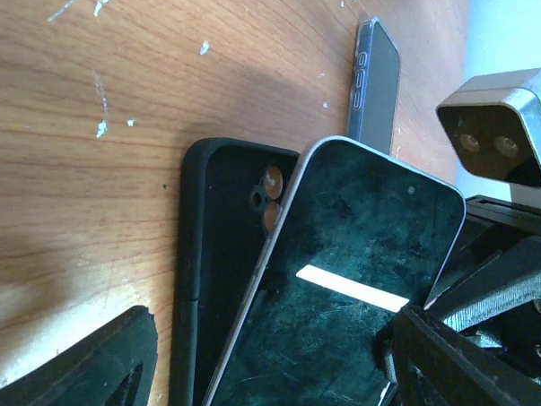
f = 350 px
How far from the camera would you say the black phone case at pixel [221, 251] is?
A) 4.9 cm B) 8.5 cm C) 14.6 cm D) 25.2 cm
C
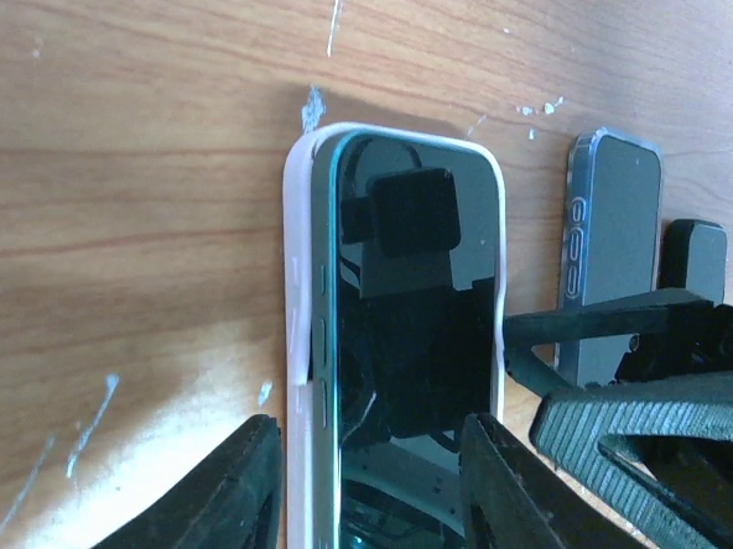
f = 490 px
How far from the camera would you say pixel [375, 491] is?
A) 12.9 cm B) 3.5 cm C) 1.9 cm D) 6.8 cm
A
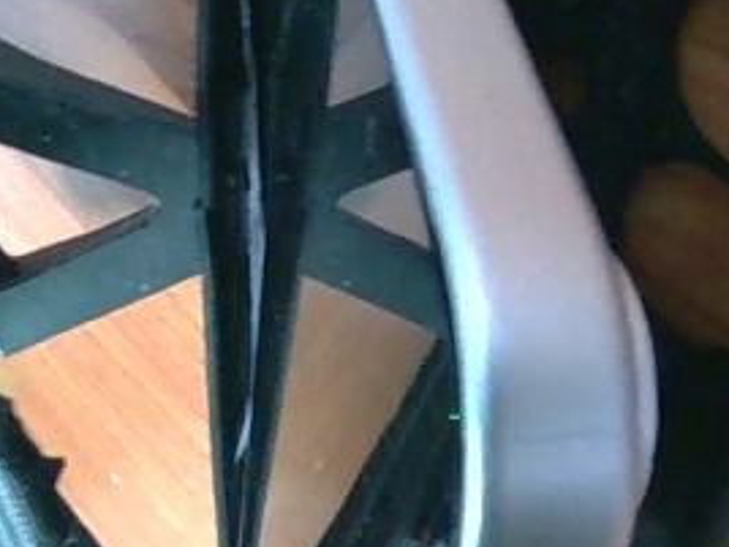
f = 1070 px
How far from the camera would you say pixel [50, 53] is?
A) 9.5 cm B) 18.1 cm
B
